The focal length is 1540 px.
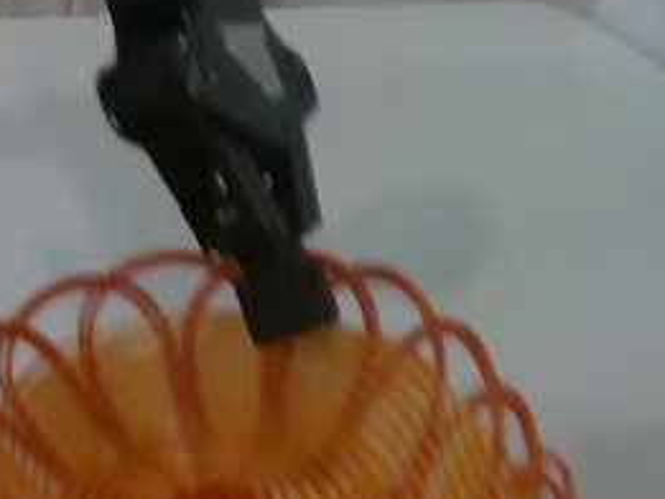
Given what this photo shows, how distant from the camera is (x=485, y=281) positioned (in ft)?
1.788

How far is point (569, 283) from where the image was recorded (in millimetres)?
548

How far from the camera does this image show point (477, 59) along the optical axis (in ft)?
2.563

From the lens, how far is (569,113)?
71.4 cm

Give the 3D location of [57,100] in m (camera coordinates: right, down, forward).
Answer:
(-0.123, -0.067, 0.682)

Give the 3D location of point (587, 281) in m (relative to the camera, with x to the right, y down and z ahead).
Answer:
(0.089, 0.011, 0.552)

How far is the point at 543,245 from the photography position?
57.6 centimetres

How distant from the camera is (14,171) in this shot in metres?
0.602

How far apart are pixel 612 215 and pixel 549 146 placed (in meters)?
0.072

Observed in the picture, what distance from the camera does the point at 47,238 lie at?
0.550 m

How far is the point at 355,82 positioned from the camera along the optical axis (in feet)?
2.403

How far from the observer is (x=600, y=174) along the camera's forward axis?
0.646 meters

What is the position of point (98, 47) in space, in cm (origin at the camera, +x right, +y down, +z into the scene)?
(-11.6, -10.1, 75.7)
